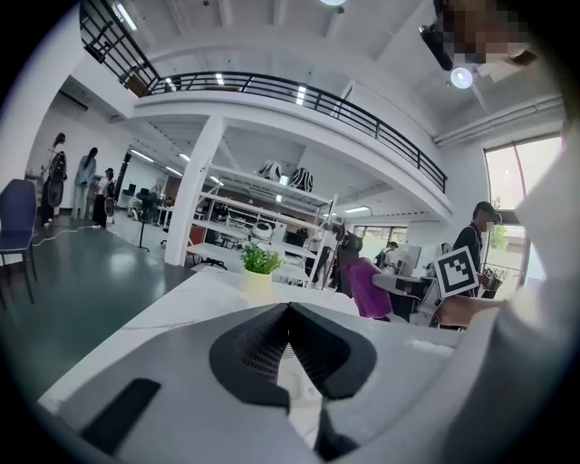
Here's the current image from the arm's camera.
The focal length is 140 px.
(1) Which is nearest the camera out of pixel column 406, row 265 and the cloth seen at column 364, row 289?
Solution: cloth seen at column 364, row 289
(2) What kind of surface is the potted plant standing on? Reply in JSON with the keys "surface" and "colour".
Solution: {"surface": "tabletop", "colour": "white"}
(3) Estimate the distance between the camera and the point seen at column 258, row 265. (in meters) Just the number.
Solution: 0.46
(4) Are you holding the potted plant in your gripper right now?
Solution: No, the potted plant is standing beyond my gripper fingers.
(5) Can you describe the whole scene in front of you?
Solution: I'm looking across a large, bright indoor workspace with a balcony and black railing above, and my dark gripper fingers are at the bottom of the view. A small green plant in a pale yellow pot is ahead of me, with shelving and a purple chair-like object behind it. Several people are standing on the left, and a person in a dark cap is on the right near tall windows.
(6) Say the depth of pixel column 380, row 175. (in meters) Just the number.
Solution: 1.94
